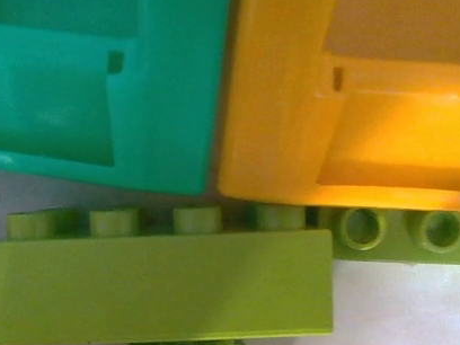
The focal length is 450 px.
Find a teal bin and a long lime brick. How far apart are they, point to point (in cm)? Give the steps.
Teal bin: at (71, 61), depth ≈ 6.2 cm
Long lime brick: at (111, 283), depth ≈ 7.9 cm
Difference across the image ≈ 3.4 cm
Depth difference = 7.9 - 6.2 = 1.7 cm
Straight-line distance = √(difference across the image² + depth difference²) = √(3.4² + 1.7²) = 3.8 cm
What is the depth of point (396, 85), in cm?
6.1
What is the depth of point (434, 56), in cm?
10.3
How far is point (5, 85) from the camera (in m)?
0.066
